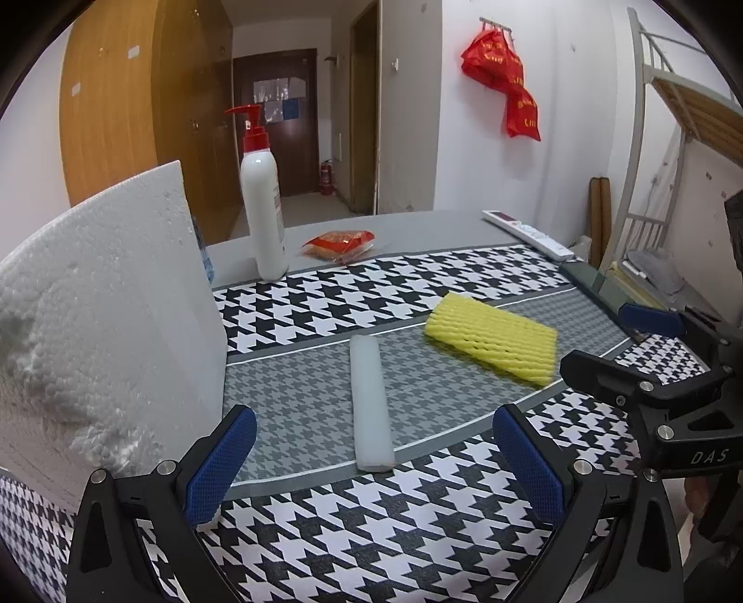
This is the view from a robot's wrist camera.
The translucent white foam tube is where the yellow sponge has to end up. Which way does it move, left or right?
left

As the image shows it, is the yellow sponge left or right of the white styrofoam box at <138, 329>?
right

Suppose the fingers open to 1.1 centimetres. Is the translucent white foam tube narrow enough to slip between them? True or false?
false

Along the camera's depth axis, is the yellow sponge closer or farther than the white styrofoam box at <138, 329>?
farther

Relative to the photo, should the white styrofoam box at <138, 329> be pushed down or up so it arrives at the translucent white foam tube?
down

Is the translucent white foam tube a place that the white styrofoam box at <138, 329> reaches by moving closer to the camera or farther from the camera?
farther

